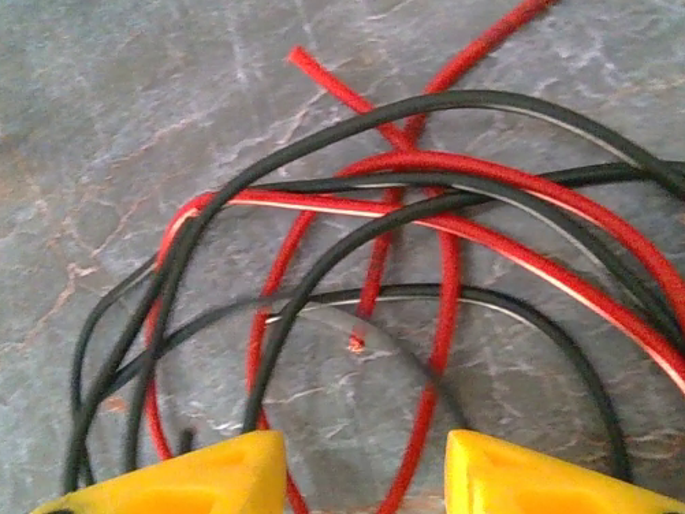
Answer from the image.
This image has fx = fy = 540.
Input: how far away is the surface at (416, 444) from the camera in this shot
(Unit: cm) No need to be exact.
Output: It's roughly 11 centimetres from the lens.
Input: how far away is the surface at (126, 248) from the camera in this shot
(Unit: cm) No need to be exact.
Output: It's roughly 16 centimetres from the lens.
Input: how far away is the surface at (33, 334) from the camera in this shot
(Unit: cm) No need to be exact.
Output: It's roughly 18 centimetres from the lens.
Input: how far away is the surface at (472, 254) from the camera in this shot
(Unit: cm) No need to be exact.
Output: It's roughly 10 centimetres from the lens.
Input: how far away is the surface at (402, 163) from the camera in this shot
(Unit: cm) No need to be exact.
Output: It's roughly 11 centimetres from the lens.
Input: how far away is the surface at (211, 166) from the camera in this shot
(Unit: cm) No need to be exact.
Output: It's roughly 14 centimetres from the lens.
